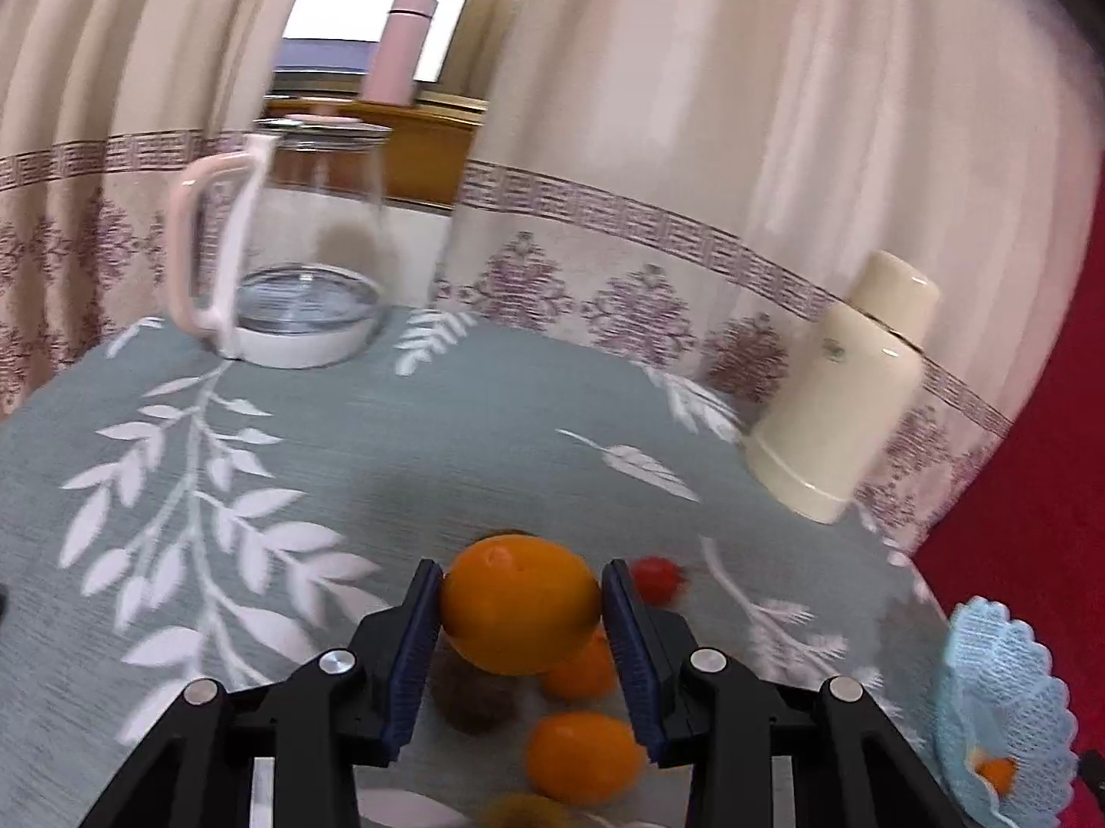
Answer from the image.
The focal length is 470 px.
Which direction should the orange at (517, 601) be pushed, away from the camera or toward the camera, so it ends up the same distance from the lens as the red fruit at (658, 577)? away from the camera
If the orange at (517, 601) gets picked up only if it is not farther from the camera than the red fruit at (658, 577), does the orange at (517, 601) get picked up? yes
